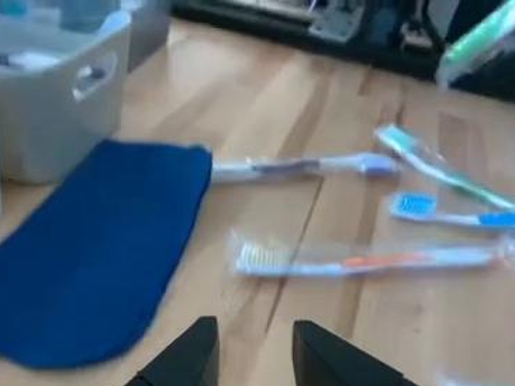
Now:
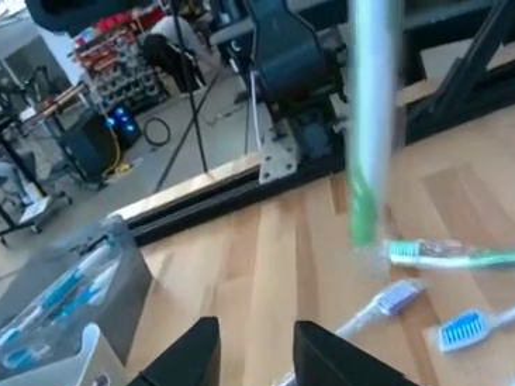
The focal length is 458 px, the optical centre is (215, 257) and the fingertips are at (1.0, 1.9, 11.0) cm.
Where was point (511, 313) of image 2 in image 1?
[453, 217]
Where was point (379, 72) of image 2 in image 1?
out of view
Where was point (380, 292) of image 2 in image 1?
[367, 153]
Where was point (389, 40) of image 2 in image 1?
out of view
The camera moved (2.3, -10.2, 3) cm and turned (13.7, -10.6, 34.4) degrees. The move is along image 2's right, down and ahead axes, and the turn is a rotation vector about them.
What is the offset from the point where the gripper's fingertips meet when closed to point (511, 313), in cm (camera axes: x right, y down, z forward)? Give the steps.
In image 1: (453, 217)
Lens distortion: small
Without the rotation = (453, 217) rotated by (-13.7, 10.6, -34.4) degrees = (519, 157)
Shift in y = 157 − 313 = -156 px
Pixels from centre = 157 − 257 = -100 px
Depth = (focal length × move down − pixels from centre × move ahead) / shift = (458 × (-10.2) − (-100) × 3) / (-156) = (-4671.6 − (-300)) / (-156) = -4371.6 / (-156) = 28.0 cm
Right of the camera ≈ 18.4 cm
Down from the camera ≈ 3.4 cm
Offset = (right, down, depth) − fingertips = (18.4, 3.4, 28.0) − (1.0, 1.9, 11.0) = (17.4, 1.5, 17.0) cm
If I closed now, would that point be between the fingertips? no
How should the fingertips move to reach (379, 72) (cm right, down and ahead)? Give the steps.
In image 1: out of view, so can't triangulate
Depth by eye ≈ 10.2 cm
Right of the camera = (x − centre x) × depth / focal length = (379 − 215) × 10.2 / 458 = 3.7 cm
Down from the camera = (y − centre y) × depth / focal length = (72 − 257) × 10.2 / 458 = -4.1 cm
Offset = (right, down, depth) − fingertips = (3.7, -4.1, 10.2) − (1.0, 1.9, 11.0) = (2.7, -6.0, -0.8) cm
If I closed now, would that point be between the fingertips? no
